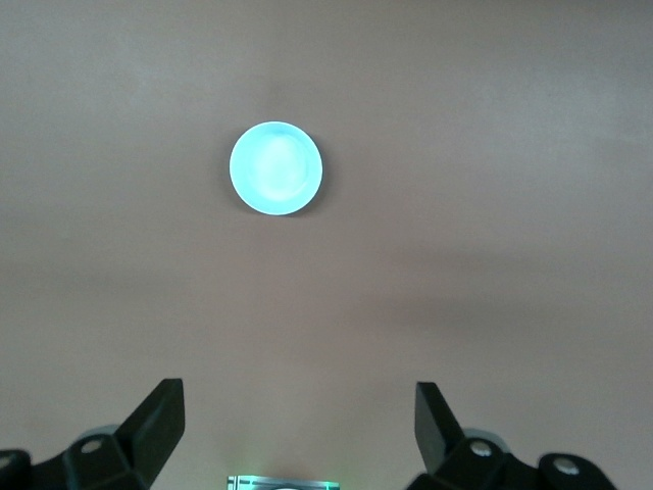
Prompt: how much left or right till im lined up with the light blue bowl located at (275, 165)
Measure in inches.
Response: 2.3 left

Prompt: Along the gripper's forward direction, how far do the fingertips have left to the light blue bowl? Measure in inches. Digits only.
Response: 16.0

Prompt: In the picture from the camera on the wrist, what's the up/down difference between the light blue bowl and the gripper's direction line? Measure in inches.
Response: 5.0 up

